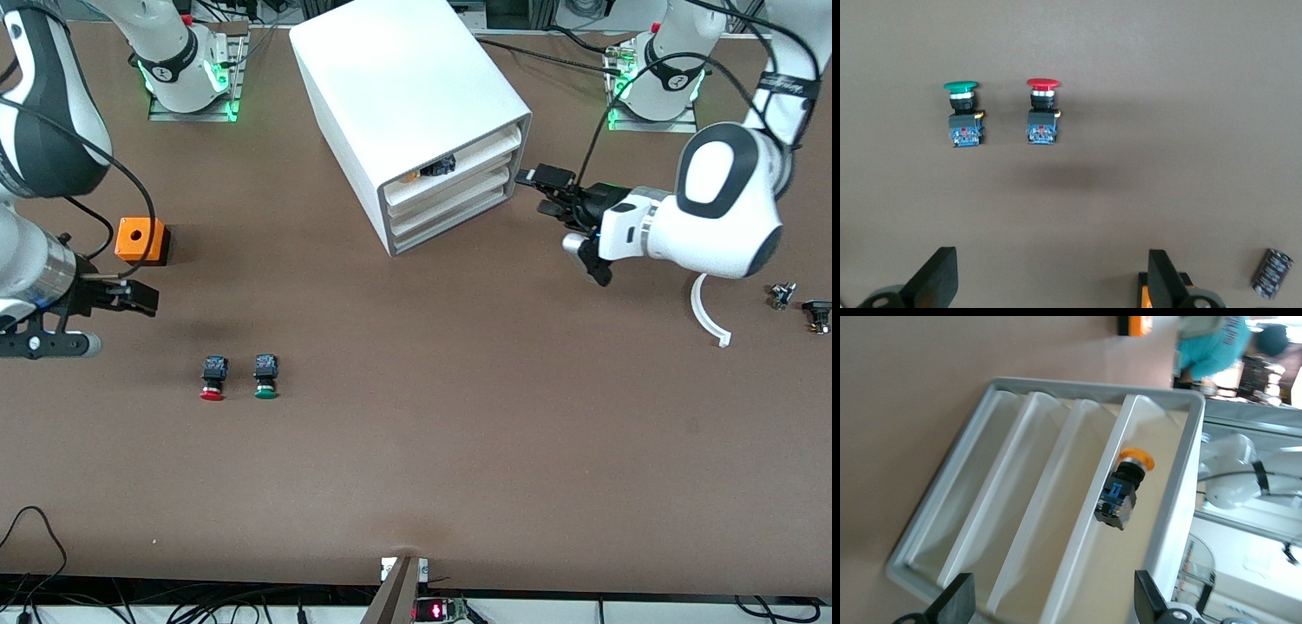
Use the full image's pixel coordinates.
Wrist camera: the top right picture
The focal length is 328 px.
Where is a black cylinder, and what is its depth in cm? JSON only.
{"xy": [1271, 273], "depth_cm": 44.3}
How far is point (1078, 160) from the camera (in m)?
0.432
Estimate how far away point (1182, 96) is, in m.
0.412
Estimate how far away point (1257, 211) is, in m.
0.446
